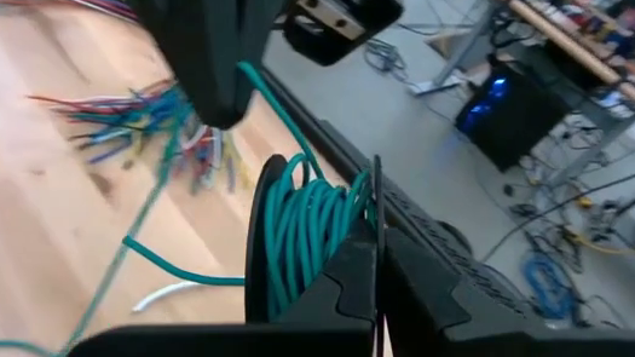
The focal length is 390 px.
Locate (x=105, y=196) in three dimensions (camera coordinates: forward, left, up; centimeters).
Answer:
(31.9, 16.7, -1.4)

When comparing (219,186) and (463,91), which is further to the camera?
(463,91)

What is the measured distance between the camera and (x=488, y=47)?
2.31m

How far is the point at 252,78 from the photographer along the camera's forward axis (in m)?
0.12

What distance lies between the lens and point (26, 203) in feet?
0.95

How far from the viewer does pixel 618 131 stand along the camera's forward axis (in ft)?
6.62

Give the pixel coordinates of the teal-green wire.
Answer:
(304, 240)

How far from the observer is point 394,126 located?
83.96 inches

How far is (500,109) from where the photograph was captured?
7.308 feet

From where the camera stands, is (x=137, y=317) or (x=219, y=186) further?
(x=219, y=186)

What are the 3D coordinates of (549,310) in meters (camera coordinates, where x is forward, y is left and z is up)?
(1.652, -1.019, -0.579)

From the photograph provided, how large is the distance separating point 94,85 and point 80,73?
20 mm

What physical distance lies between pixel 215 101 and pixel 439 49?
348.2cm

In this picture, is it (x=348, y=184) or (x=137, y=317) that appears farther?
(x=348, y=184)

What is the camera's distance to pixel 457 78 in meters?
2.97

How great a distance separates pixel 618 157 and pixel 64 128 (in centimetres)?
377.4

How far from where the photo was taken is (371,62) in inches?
99.84

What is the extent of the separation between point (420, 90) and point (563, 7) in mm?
893
